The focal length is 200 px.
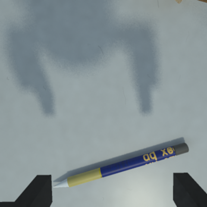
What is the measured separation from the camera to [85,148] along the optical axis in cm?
20.0

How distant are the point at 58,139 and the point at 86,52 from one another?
3.60 inches

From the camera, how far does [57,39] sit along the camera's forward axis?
0.192m

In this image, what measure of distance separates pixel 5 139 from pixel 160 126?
156 millimetres

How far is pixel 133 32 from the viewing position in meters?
0.189

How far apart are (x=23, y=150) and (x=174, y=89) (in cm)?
16.4

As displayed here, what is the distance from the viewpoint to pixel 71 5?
0.620 feet

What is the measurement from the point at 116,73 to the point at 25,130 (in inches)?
4.22

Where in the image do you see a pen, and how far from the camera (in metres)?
(124,165), 0.190 metres

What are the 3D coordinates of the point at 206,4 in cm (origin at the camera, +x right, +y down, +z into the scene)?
(9.8, -9.4, 18.4)

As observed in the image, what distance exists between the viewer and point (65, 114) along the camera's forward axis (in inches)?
7.78

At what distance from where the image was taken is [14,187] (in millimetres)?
206

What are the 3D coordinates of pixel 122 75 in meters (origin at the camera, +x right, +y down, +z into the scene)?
(0.018, -0.027, 0.192)

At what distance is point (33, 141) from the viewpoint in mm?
201

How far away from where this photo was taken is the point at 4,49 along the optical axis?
195 mm
